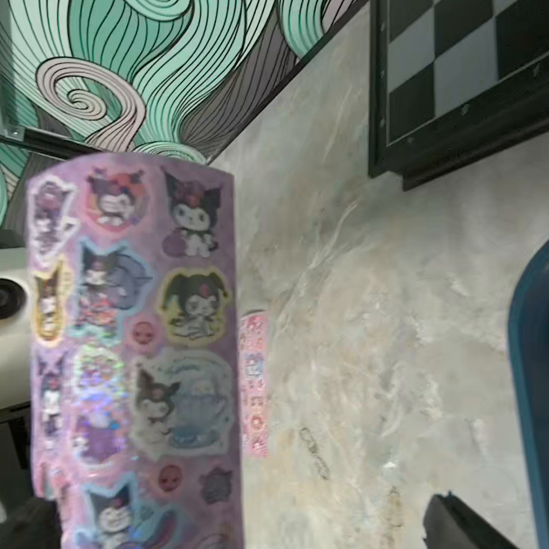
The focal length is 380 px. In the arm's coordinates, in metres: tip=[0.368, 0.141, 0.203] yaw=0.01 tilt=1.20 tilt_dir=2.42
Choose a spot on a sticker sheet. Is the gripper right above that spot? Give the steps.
Sticker sheet: pixel (132, 250)
Going straight down, the gripper lands at: (535, 467)
Offset right in the picture ≈ -0.006 m
Offset up in the picture ≈ 0.062 m
Picture right, in the arm's axes = (cos(yaw), sin(yaw)) = (cos(0.01), sin(0.01)) = (1.000, 0.010)
Picture up, in the arm's axes = (-sin(yaw), cos(yaw)) = (-0.010, 1.000)
Move = offset right * picture right + offset up * picture up = -0.006 * (1.000, 0.010) + 0.062 * (-0.010, 1.000) = (-0.007, 0.062) m
Goal = tip + move = (0.368, 0.141) + (-0.007, 0.062) = (0.361, 0.203) m
Distance to move = sqrt((-0.007)^2 + 0.062^2) = 0.062 m
Lined up (within 0.02 m)? 0.062 >= 0.02, so no
